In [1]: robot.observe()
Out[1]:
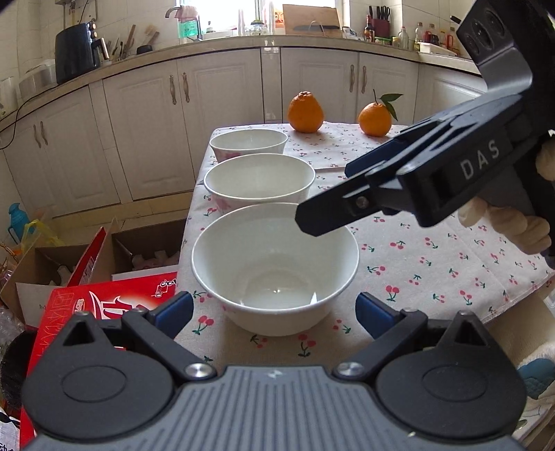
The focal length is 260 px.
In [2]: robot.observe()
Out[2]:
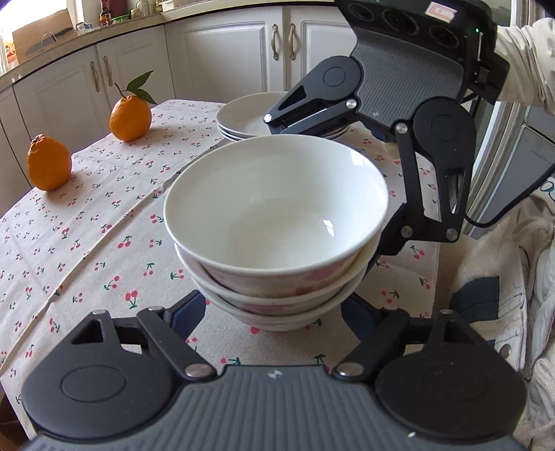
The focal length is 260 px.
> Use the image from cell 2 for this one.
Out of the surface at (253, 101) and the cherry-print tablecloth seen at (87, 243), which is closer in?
Weighing the surface at (253, 101) against the cherry-print tablecloth seen at (87, 243) for camera distance, the nearer is the cherry-print tablecloth seen at (87, 243).
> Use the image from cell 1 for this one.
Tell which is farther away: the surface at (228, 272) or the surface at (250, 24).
Comparing how far the surface at (228, 272) and the surface at (250, 24) are from the camera, the farther is the surface at (250, 24).
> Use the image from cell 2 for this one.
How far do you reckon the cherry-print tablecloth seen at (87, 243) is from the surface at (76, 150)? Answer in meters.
The 3D distance between the cherry-print tablecloth seen at (87, 243) and the surface at (76, 150) comes to 0.905 m.
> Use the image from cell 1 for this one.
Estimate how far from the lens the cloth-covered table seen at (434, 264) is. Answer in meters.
The cloth-covered table seen at (434, 264) lies at roughly 0.218 m from the camera.
